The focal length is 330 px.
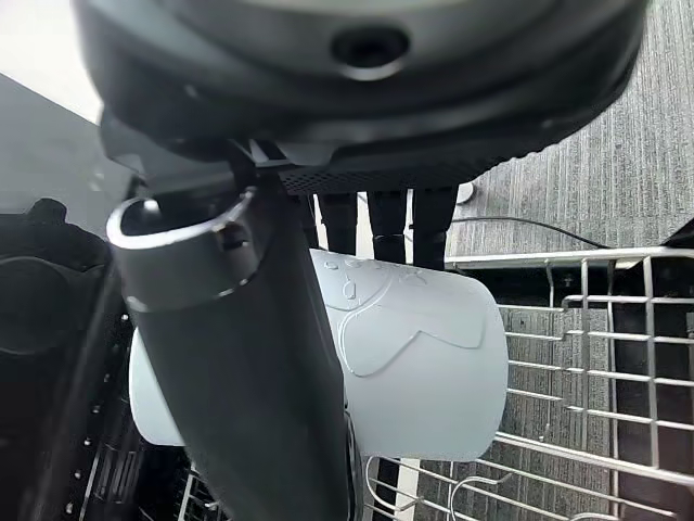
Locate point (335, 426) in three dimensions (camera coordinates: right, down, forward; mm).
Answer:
(-2, 33, 71)

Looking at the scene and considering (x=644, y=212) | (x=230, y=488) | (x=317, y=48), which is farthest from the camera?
(x=644, y=212)

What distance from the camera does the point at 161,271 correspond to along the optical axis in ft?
0.151

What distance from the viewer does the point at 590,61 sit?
0.147ft

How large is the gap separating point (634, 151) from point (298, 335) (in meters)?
0.879

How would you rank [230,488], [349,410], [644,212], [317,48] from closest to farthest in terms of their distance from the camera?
[317,48] → [230,488] → [349,410] → [644,212]

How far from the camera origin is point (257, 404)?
2.23 inches

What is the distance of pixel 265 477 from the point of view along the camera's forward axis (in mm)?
63

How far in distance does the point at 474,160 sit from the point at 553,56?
2.1 centimetres

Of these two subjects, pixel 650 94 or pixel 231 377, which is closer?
pixel 231 377

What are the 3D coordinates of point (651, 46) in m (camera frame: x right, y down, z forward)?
(0.661, -0.493, 0.689)

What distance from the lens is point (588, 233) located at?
2.161ft

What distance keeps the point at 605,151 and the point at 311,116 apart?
874 mm

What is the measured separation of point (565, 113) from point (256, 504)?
0.089 metres

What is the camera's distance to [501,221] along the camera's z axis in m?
0.759

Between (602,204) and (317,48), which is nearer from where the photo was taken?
(317,48)

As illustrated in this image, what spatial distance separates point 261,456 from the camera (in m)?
0.061

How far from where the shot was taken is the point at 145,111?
0.046 m

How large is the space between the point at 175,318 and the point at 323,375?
0.030 meters

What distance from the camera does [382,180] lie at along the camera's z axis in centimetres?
8.9

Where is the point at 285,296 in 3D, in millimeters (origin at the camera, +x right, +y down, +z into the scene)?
(-11, 4, 57)

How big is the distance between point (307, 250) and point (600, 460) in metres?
0.217
